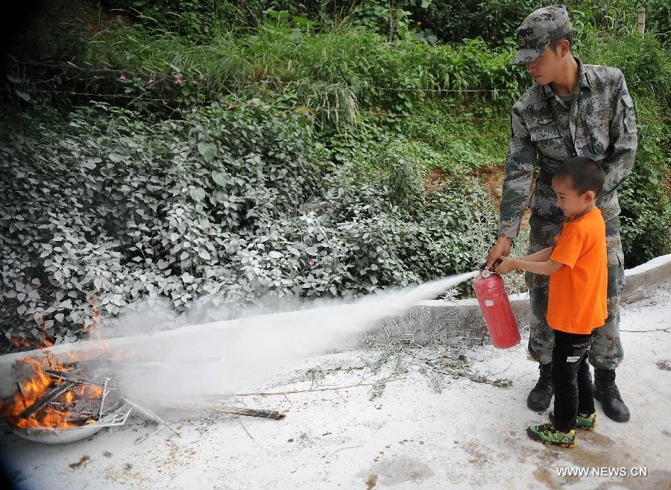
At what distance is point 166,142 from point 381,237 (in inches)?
90.0

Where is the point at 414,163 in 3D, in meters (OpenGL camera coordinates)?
(0.89, 0.91, -5.45)

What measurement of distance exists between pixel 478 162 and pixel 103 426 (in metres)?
5.22

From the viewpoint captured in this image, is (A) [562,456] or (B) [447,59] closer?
(A) [562,456]

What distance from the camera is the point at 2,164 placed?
3785 mm

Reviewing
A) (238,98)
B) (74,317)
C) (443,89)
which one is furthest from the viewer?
(443,89)

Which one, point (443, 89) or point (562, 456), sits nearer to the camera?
point (562, 456)

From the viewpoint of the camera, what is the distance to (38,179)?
3.90 metres

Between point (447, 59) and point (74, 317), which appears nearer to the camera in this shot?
point (74, 317)

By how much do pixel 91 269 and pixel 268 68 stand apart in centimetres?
366

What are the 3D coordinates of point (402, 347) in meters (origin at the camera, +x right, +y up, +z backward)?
(0.52, -0.79, -3.79)

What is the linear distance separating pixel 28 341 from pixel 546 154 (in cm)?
386

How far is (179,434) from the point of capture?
2.86 metres

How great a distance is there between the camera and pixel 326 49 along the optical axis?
22.1 feet

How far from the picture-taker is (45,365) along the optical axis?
314 centimetres

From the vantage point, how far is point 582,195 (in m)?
2.41

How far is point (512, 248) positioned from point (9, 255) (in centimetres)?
462

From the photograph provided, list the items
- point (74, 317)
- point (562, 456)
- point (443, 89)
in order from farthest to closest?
point (443, 89)
point (74, 317)
point (562, 456)

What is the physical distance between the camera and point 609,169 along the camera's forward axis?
2699mm

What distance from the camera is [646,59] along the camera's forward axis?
765 centimetres

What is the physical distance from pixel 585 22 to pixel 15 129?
943cm

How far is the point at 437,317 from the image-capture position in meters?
3.88

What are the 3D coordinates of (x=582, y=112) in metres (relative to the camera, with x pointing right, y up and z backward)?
(1.35, 0.72, -2.67)
